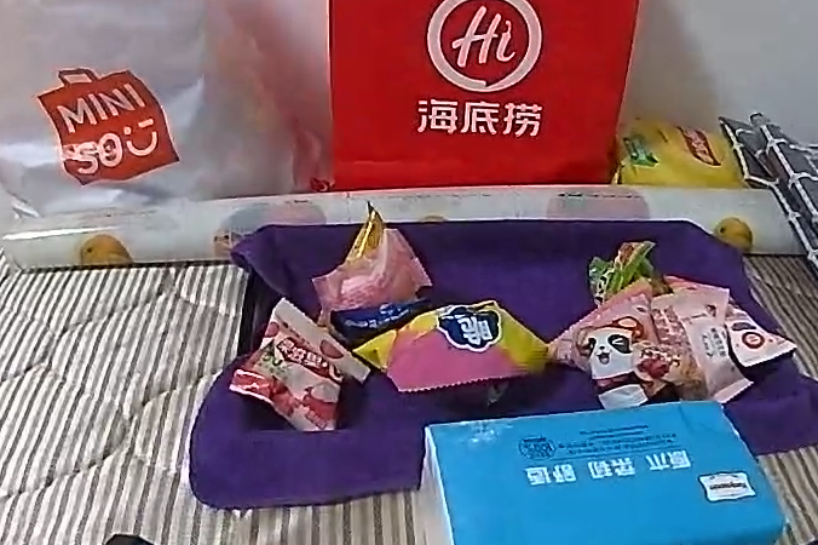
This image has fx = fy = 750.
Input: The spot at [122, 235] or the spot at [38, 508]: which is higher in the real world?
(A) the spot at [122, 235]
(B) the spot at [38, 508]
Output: (A) the spot at [122, 235]
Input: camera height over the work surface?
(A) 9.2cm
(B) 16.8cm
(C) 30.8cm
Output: (C) 30.8cm
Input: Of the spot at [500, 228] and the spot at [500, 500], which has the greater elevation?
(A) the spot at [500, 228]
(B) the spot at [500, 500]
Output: (B) the spot at [500, 500]
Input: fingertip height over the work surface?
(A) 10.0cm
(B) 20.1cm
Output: (B) 20.1cm
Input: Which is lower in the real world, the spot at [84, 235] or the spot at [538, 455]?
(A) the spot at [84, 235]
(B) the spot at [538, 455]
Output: (A) the spot at [84, 235]
